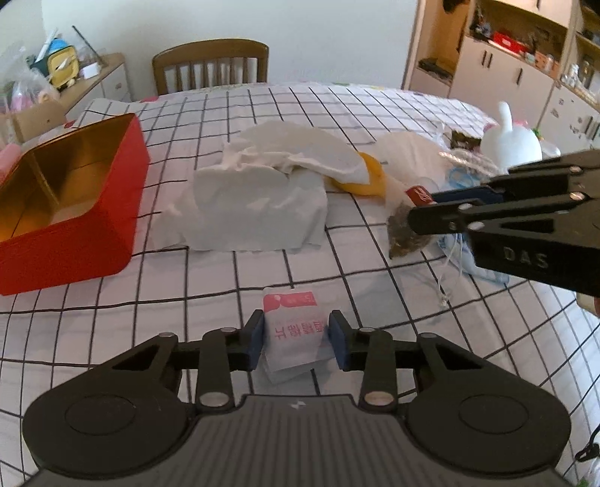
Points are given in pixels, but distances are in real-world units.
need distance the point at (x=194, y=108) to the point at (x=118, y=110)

The distance is about 0.165 metres.

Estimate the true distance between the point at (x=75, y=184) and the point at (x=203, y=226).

They're about 0.227 metres apart.

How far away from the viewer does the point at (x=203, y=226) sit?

About 0.208 metres.

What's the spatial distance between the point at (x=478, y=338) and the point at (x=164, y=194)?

The distance is about 0.307 metres.

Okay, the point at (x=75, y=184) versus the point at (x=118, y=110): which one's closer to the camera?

The point at (x=75, y=184), it seems.

